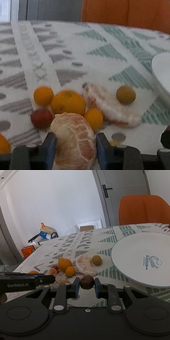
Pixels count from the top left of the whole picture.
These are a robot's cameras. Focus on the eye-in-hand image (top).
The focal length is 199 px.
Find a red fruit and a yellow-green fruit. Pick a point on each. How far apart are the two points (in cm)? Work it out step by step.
Red fruit: at (41, 118), depth: about 21.0 cm
Yellow-green fruit: at (126, 94), depth: about 26.6 cm
Gap across the image: about 10.8 cm
Depth gap = 26.6 - 21.0 = 5.6 cm
Straight-line distance = sqrt(gap across the image^2 + depth gap^2) = sqrt(10.8^2 + 5.6^2) = 12.2 cm
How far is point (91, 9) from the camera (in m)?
0.668
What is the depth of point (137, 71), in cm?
35.1
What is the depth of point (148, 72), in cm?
35.5
